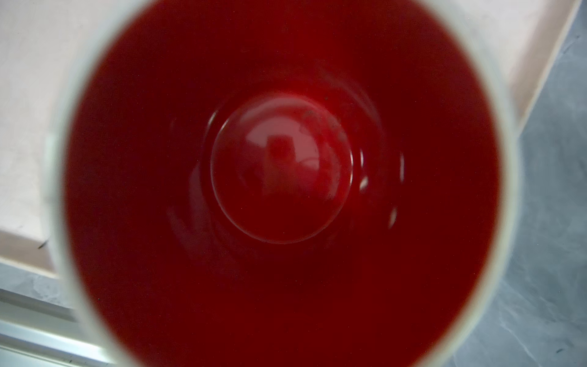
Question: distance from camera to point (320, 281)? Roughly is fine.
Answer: 85 mm

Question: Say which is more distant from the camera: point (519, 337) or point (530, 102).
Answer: point (519, 337)

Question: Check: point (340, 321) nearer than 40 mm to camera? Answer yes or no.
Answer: no

